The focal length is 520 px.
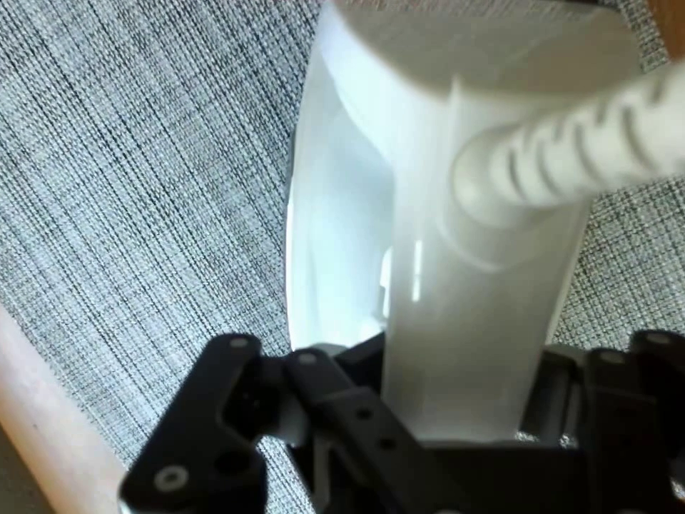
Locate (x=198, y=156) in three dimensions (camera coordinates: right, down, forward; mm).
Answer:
(-66, -46, 237)

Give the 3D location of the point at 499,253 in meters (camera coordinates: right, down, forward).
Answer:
(0.036, -0.001, 0.120)

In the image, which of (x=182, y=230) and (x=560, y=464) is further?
(x=182, y=230)

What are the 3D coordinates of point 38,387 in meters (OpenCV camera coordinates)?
(-0.165, 0.071, 0.277)

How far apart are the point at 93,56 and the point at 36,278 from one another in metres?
0.113

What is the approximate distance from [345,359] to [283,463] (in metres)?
0.042

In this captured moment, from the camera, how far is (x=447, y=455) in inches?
3.67

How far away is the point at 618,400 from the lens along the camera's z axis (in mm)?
103

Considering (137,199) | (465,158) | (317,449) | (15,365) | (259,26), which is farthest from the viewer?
(15,365)

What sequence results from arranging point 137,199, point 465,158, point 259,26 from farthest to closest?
point 137,199
point 259,26
point 465,158

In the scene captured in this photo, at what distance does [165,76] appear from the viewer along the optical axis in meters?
0.229

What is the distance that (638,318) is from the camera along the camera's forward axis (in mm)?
244

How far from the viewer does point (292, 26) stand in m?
0.220

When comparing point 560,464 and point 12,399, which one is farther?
point 12,399

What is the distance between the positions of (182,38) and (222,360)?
0.532 ft

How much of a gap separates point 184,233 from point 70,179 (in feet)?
0.194

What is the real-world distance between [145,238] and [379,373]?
15.6 cm

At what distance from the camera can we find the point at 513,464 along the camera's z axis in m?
0.092

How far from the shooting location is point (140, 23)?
8.80 inches

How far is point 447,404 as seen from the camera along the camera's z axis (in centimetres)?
13.3

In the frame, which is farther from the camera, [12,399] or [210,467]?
[12,399]

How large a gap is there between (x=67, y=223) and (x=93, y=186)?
0.079ft

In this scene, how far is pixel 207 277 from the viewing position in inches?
9.96
